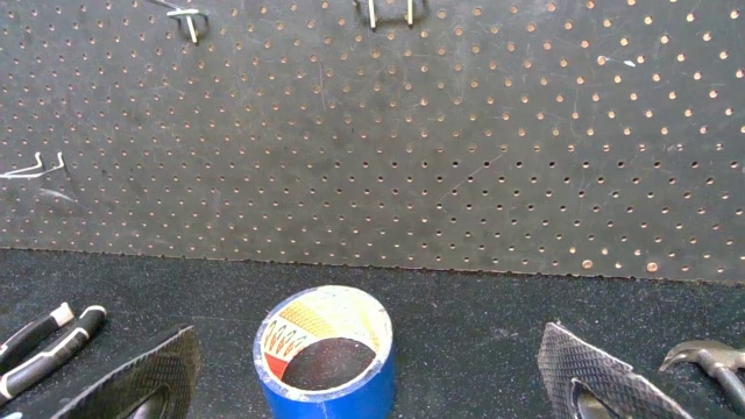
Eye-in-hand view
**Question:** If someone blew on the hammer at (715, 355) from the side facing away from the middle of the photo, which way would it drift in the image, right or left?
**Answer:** left

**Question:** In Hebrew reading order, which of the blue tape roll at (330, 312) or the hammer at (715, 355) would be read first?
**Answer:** the hammer

